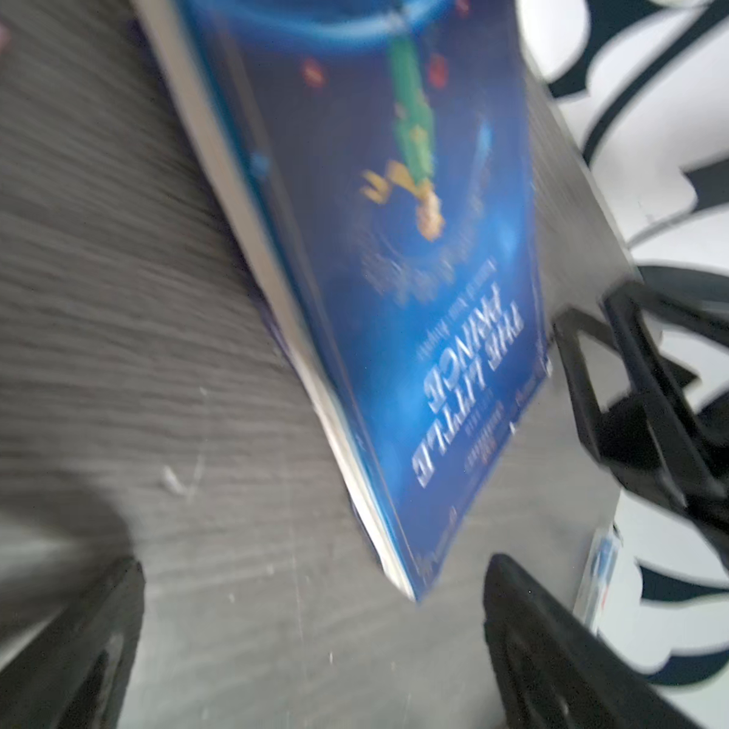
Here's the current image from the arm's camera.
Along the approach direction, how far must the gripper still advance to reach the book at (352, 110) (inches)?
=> Still 2.0 inches.
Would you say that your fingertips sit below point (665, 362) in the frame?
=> Yes.
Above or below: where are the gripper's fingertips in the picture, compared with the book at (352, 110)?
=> In the picture, the gripper's fingertips are below the book at (352, 110).
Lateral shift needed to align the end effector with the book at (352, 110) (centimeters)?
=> 1.2 centimeters to the right, more or less.
